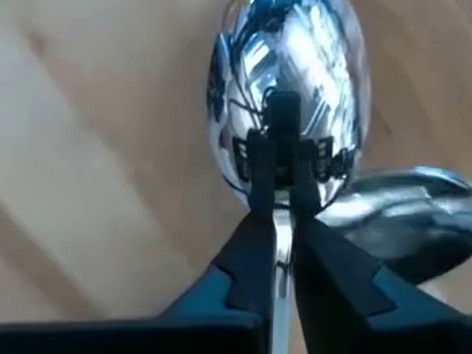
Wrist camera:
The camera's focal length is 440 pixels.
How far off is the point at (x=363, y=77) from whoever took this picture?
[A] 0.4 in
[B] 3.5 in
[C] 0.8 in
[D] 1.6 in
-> B
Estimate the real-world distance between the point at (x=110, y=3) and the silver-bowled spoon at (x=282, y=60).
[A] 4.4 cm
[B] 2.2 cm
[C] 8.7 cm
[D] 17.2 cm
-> A
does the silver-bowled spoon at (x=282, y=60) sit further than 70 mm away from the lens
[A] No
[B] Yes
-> B
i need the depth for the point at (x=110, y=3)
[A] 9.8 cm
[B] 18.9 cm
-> A
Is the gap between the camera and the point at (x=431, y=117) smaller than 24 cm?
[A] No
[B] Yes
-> B
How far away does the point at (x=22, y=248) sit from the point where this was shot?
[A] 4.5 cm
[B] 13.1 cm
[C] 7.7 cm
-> B
